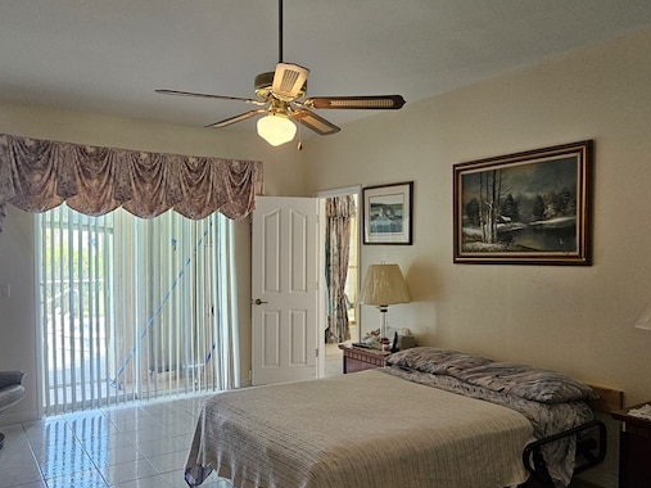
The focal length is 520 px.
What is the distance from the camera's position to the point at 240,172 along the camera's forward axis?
5351 mm

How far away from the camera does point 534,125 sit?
365 cm

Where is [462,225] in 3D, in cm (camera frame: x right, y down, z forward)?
(106, -14, 410)

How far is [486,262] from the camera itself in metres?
3.92

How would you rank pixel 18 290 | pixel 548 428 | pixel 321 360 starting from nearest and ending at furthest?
pixel 548 428
pixel 18 290
pixel 321 360

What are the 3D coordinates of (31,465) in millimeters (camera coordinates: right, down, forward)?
(-2013, 1517, 3391)

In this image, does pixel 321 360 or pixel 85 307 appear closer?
pixel 85 307

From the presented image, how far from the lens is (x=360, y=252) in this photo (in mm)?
5137

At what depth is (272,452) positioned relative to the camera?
95.4 inches

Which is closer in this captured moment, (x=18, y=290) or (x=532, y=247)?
(x=532, y=247)

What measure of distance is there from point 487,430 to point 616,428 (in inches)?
43.4

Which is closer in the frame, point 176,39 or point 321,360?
point 176,39

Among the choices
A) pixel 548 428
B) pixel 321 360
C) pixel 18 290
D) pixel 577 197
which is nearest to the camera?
pixel 548 428

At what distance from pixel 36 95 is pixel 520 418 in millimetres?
4154

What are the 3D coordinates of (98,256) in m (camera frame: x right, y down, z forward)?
(-2.10, 0.11, 4.68)

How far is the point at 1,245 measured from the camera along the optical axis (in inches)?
166

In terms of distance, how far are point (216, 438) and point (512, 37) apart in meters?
2.90

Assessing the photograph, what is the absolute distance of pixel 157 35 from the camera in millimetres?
2971

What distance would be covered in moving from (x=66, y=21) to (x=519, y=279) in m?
3.24

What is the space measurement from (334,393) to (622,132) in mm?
2318

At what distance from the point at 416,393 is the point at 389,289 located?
1.25m

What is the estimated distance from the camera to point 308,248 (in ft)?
18.4

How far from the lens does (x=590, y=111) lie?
3368mm
